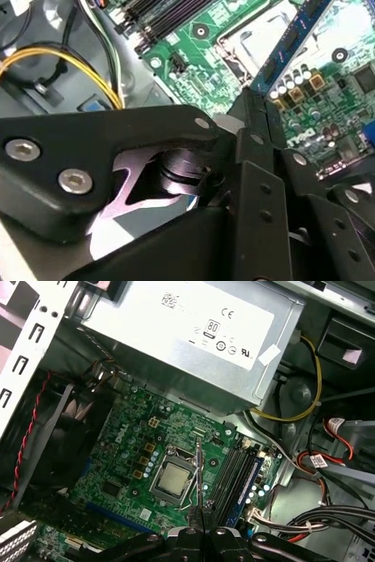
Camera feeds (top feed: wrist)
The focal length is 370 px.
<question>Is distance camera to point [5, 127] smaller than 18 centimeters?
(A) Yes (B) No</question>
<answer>A</answer>
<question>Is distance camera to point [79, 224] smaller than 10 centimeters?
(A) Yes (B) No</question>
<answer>A</answer>
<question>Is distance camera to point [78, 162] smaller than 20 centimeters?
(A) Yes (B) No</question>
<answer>A</answer>
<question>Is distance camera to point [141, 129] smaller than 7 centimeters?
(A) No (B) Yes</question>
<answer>A</answer>
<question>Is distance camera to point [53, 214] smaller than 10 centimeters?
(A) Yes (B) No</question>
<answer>A</answer>
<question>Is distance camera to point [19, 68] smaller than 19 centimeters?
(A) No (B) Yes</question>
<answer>A</answer>
